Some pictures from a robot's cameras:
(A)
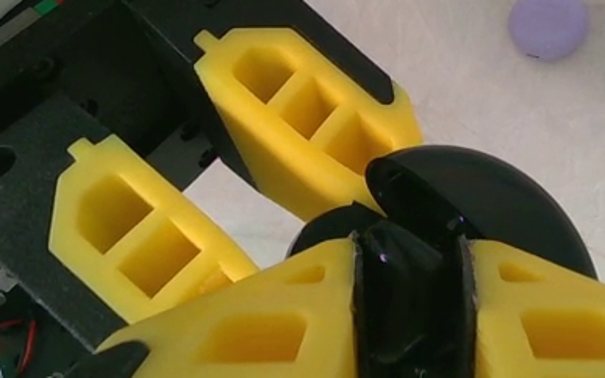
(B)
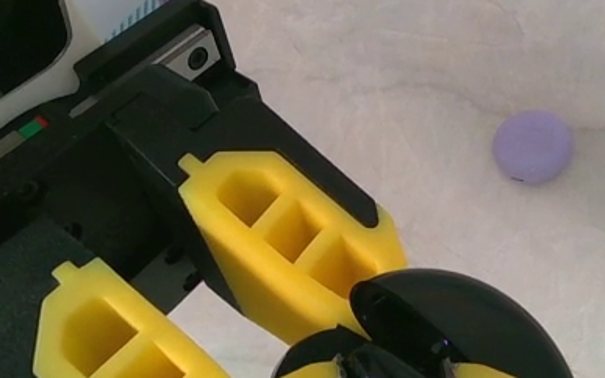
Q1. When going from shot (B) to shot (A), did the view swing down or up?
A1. Down

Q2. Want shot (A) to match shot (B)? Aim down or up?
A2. Up

